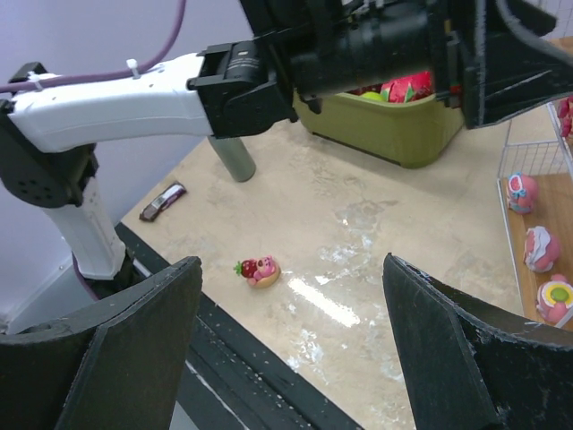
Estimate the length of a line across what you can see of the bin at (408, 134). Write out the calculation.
Physical span ≈ 31.1 cm
Opposite edges: (308, 129), (457, 132)
Span in the image = sqrt((457 - 308)^2 + (132 - 129)^2) = 149 px
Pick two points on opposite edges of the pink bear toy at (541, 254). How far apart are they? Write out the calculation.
Physical span ≈ 6.0 cm
Opposite edges: (540, 272), (544, 228)
Span in the image = sqrt((544 - 540)^2 + (272 - 228)^2) = 44 px
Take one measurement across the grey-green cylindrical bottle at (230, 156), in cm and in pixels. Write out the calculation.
Physical span ≈ 5.8 cm
Opposite edges: (223, 161), (245, 147)
Span in the image = sqrt((245 - 223)^2 + (161 - 147)^2) = 26 px
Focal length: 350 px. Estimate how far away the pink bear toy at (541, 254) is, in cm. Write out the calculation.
Distance from the camera = focal length * physical span / span in the image = 350 * 6.0 / 44 = 47.7 cm
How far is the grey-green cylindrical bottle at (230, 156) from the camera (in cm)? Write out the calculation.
Distance from the camera = focal length * physical span / span in the image = 350 * 5.8 / 26 = 78.1 cm
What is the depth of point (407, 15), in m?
0.247
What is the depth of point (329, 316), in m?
0.555
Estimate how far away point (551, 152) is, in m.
0.595
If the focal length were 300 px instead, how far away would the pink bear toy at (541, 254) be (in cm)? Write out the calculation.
Distance from the camera = focal length * physical span / span in the image = 300 * 6.0 / 44 = 40.9 cm
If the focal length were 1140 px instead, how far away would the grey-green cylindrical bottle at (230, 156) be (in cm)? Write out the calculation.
Distance from the camera = focal length * physical span / span in the image = 1140 * 5.8 / 26 = 254.3 cm
